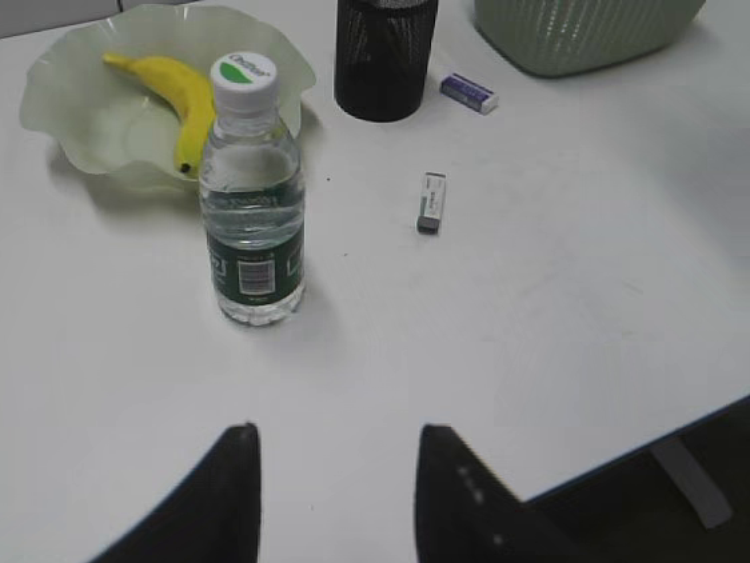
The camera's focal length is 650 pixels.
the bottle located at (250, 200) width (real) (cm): 5.5
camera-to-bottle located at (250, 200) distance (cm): 33.5
